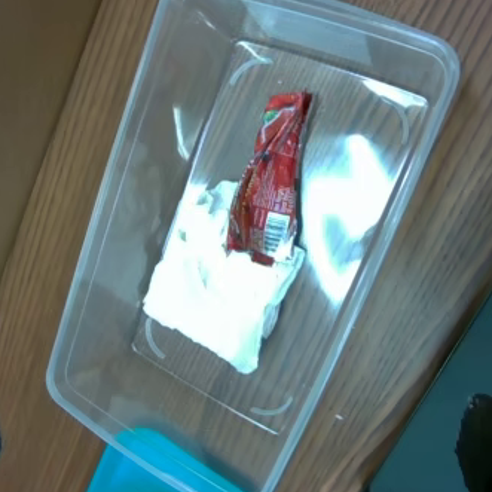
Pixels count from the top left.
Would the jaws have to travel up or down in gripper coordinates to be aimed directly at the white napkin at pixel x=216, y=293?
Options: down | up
down
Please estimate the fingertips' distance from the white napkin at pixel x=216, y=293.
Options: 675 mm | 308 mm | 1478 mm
308 mm
